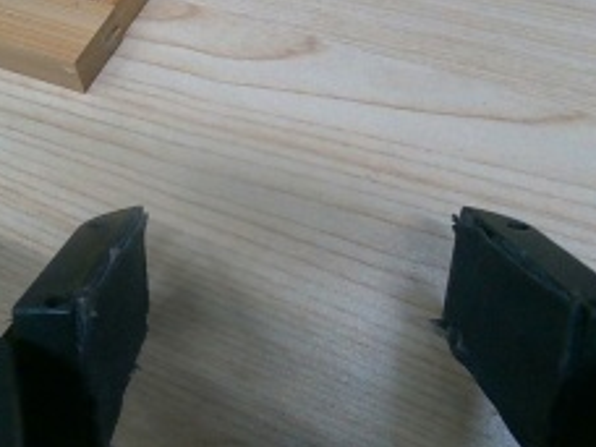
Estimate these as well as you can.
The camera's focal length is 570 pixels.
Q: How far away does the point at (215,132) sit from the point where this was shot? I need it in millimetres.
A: 130
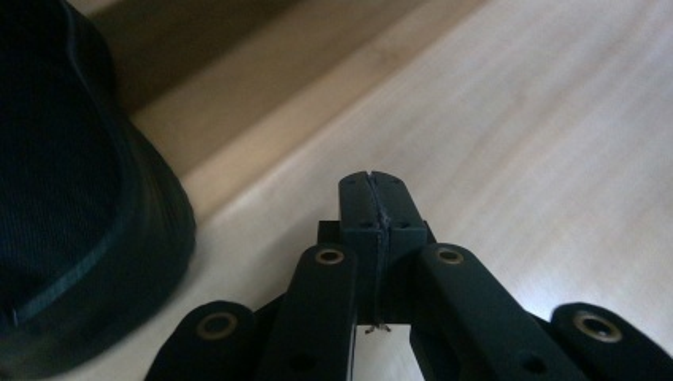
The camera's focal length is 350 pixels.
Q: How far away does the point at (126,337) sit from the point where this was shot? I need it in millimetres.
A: 140
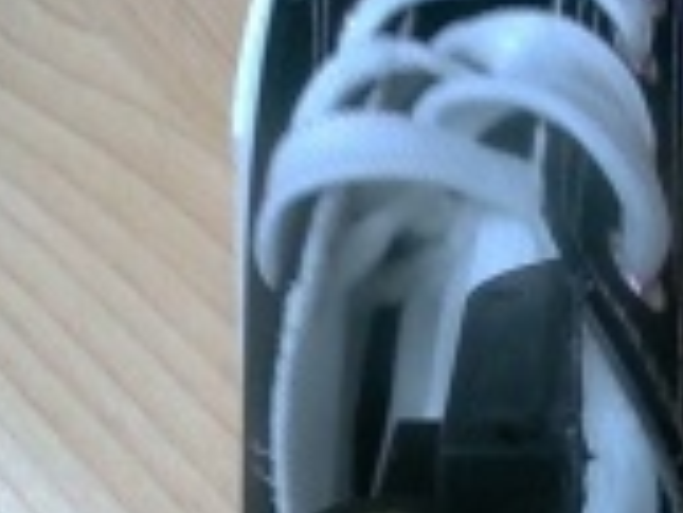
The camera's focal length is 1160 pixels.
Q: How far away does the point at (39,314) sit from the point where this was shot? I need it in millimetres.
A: 219
